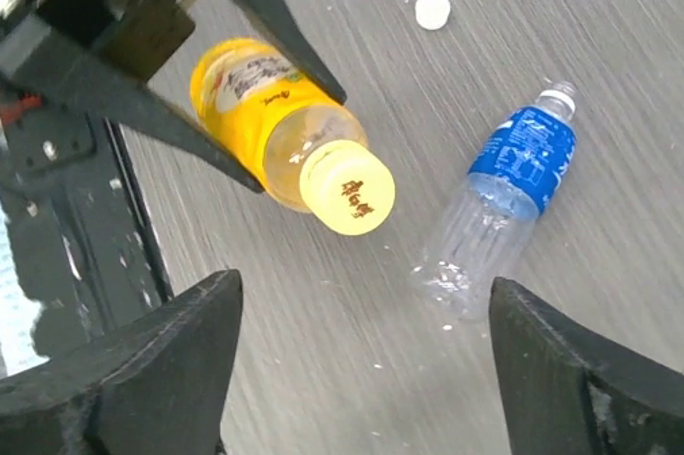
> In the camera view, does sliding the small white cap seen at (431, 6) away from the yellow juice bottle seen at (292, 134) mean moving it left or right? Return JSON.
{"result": "right"}
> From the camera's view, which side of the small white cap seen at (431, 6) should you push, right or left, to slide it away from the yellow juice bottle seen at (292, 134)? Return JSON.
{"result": "left"}
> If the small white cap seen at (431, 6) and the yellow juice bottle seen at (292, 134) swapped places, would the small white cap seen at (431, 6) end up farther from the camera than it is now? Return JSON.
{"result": "no"}
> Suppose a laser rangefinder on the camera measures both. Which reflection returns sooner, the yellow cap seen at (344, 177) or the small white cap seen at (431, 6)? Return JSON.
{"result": "the yellow cap"}
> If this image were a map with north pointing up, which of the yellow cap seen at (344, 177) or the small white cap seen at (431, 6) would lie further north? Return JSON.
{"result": "the small white cap"}
